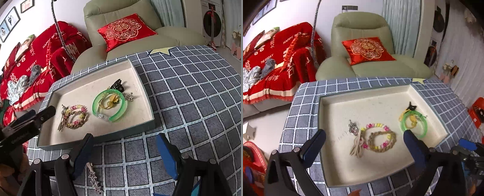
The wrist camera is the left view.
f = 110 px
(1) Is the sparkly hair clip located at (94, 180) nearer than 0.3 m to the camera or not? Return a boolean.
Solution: true
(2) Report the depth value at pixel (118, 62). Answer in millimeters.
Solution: Looks like 301 mm.
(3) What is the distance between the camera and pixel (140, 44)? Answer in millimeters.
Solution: I'd estimate 625 mm.
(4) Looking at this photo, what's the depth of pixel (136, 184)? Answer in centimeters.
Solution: 12.2 cm, roughly.
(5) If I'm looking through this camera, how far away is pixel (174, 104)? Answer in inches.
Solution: 7.6 in or so.
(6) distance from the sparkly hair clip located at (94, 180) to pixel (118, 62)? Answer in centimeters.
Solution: Around 29.7 cm.
